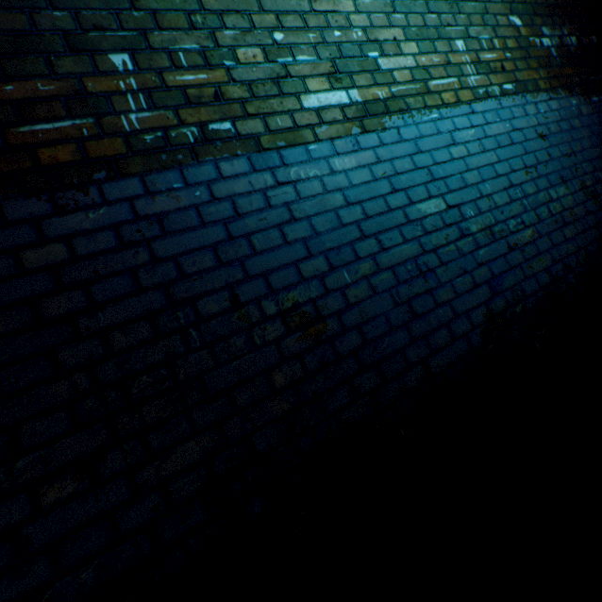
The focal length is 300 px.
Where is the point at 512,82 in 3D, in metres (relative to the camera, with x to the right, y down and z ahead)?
(1.57, -1.62, 2.24)

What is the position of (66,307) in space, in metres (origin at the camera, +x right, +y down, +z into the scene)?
(-0.81, 0.02, 1.04)

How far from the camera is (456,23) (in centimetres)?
212

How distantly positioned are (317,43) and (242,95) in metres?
0.61

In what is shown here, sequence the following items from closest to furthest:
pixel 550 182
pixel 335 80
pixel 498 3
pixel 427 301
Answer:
1. pixel 427 301
2. pixel 335 80
3. pixel 550 182
4. pixel 498 3

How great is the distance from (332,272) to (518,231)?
4.38ft

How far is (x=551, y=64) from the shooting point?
2477 millimetres

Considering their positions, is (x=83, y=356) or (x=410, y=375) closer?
(x=83, y=356)

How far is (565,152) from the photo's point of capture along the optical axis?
227 cm

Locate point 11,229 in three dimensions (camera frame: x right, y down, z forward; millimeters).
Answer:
(-997, -246, 1042)

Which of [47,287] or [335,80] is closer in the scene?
[47,287]

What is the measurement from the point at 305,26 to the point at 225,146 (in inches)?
36.3

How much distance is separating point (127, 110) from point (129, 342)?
962mm

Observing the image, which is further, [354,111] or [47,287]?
[354,111]

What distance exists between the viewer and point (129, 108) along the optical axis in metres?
1.26

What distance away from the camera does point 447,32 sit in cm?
208

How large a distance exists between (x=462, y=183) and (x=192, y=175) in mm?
1548

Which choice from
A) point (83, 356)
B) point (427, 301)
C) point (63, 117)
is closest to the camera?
point (83, 356)

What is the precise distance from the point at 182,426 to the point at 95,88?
139 centimetres

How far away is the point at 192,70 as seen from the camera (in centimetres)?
139

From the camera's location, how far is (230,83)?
145 cm

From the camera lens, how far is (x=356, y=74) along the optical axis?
5.68ft

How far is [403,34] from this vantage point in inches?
75.6
